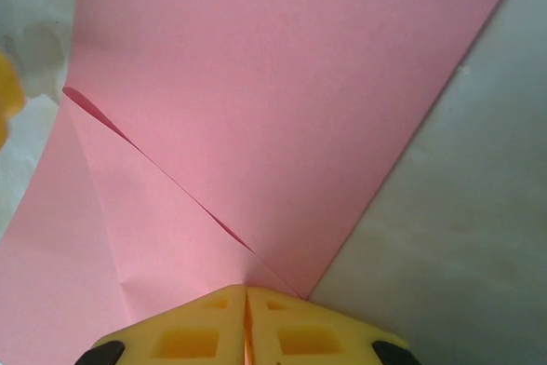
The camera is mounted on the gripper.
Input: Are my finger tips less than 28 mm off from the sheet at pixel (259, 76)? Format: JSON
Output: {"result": false}
